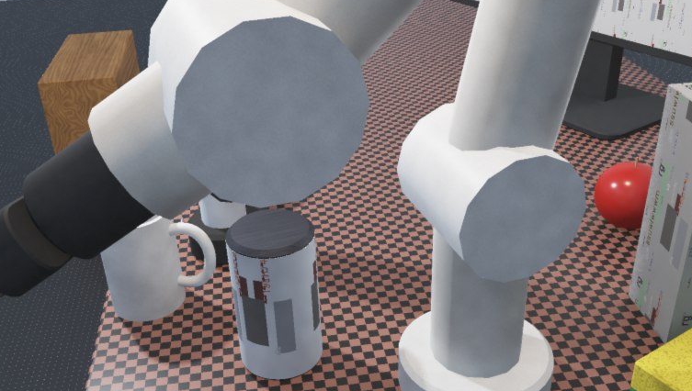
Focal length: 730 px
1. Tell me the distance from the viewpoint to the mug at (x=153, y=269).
62.1 centimeters.
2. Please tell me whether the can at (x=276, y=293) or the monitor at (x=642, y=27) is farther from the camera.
The monitor.
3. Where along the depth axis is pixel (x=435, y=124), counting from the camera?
48.3 centimeters.
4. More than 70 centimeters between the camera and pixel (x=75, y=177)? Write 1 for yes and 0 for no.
0
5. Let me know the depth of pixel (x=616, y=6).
95.4 centimeters.
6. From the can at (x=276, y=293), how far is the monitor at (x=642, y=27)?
65.3 centimeters.
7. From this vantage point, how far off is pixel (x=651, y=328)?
61.2 centimeters.
